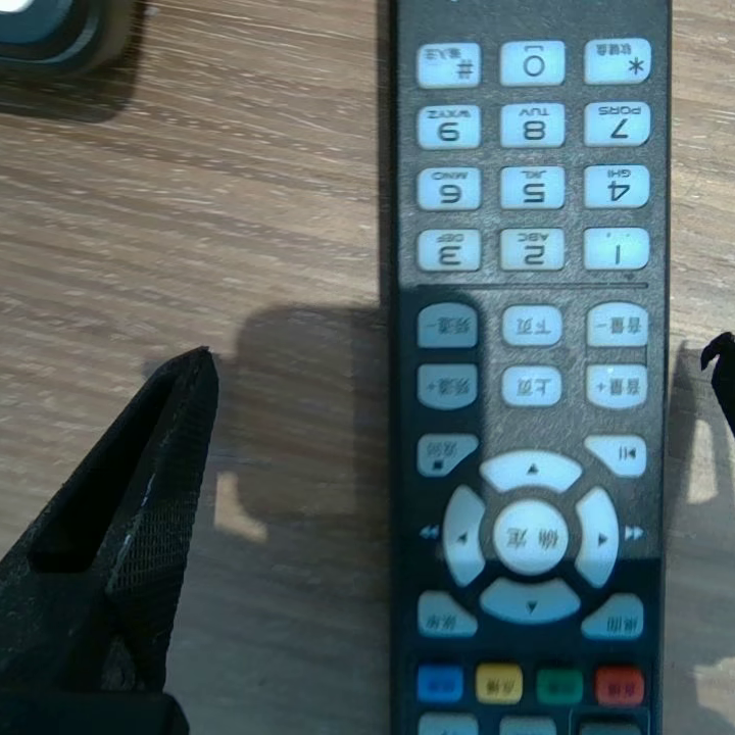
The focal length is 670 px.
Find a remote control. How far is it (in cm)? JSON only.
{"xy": [532, 78], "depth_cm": 11.2}
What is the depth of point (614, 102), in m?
0.111
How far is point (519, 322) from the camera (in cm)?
11.3
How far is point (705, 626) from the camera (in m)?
0.130
